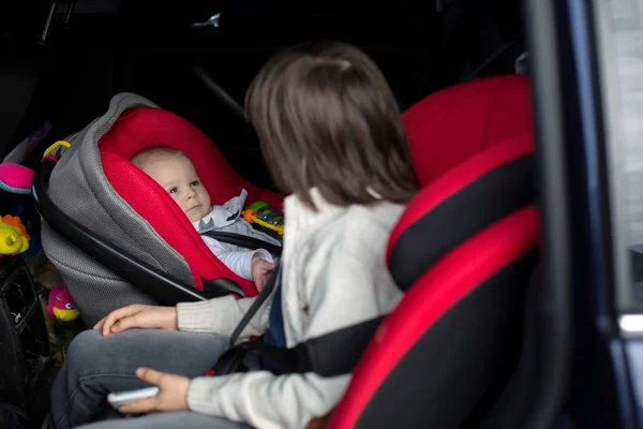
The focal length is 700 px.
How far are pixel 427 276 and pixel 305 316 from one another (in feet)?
0.94

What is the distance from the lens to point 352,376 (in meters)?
0.92

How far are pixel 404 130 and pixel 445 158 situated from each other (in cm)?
11

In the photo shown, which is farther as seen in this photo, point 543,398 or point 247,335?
point 247,335

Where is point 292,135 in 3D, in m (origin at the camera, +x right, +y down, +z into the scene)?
(-0.05, -0.12, 1.09)

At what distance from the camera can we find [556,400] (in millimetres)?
866

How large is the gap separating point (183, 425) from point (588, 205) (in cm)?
69

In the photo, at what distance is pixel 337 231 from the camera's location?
103cm

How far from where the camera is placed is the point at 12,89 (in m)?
2.49

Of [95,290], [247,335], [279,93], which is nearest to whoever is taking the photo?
[279,93]

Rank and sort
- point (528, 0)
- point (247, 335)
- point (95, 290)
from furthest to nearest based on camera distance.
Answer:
point (95, 290)
point (247, 335)
point (528, 0)

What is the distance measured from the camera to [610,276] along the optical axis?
0.80 meters

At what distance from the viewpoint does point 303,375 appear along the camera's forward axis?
1031 mm

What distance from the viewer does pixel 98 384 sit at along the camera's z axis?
1.32 metres

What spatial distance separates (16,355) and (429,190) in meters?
1.28

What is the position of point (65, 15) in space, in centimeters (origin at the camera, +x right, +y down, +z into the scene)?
(-81, -63, 223)

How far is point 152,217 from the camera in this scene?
162 cm

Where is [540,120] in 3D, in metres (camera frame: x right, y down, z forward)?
(0.25, -0.11, 0.79)

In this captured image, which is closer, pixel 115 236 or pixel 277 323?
pixel 277 323

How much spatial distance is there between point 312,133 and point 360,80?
0.11 m

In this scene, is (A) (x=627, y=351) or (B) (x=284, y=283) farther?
(B) (x=284, y=283)

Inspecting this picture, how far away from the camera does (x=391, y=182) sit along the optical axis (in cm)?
111

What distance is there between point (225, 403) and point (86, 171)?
73cm
